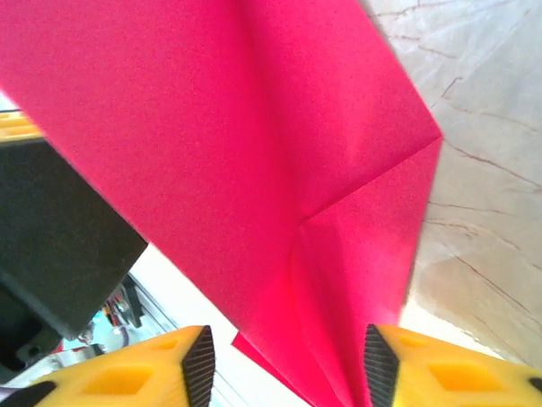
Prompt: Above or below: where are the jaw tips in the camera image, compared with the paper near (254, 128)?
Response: below

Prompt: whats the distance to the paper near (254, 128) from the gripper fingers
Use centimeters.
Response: approximately 5.8 cm

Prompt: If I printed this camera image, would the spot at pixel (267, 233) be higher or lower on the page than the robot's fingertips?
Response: higher

